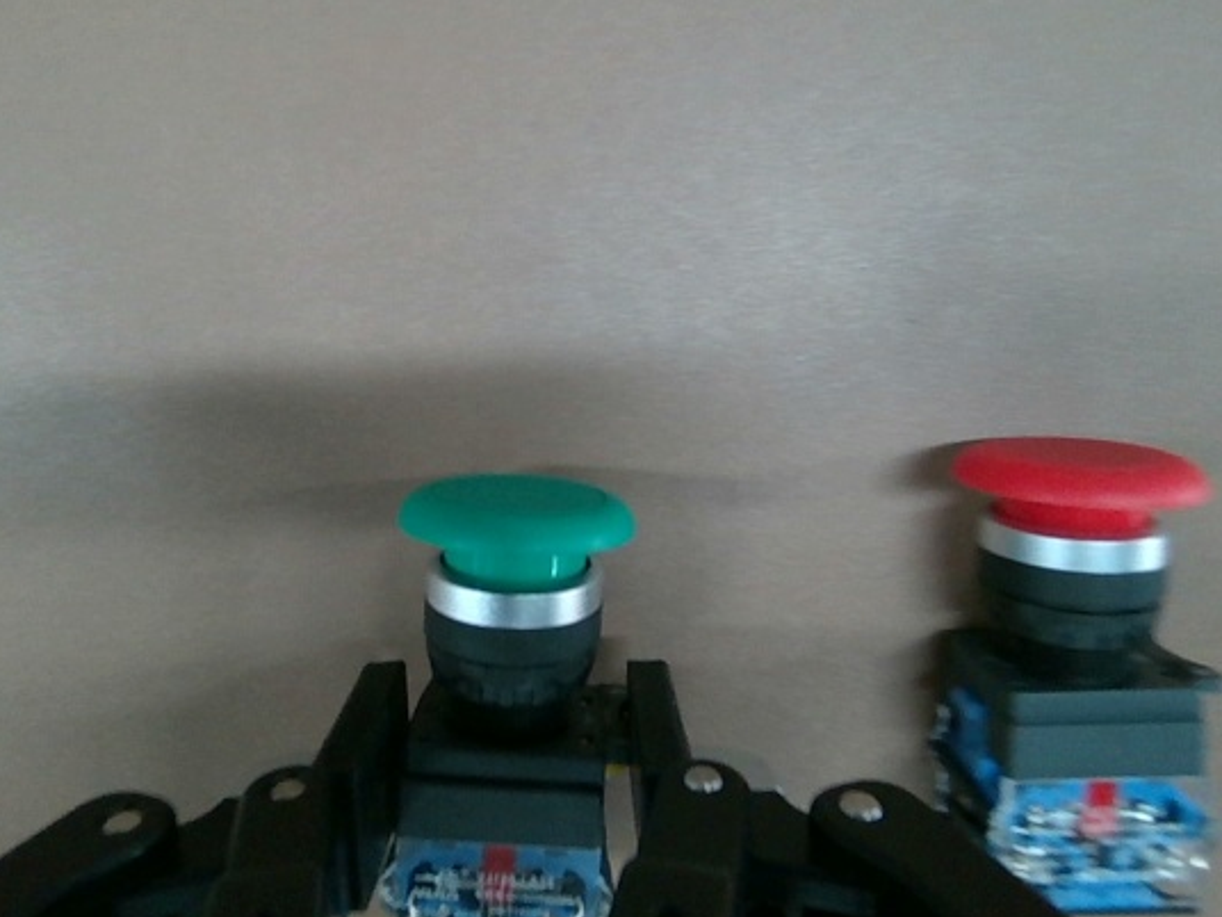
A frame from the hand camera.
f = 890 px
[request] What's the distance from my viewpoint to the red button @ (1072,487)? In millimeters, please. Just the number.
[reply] 141
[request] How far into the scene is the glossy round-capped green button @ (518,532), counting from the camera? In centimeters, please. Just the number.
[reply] 14
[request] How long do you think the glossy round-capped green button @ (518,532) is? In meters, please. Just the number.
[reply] 0.04
